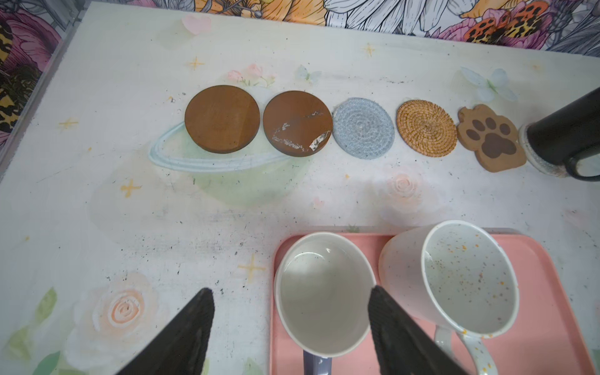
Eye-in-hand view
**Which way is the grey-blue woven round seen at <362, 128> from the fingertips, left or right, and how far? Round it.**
right 12 centimeters

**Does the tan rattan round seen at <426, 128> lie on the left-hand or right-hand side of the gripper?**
right

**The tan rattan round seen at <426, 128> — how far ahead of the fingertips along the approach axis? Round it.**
about 29 centimeters

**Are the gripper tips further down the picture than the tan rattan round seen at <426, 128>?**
yes

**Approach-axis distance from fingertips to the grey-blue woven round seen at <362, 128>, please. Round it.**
about 28 centimeters

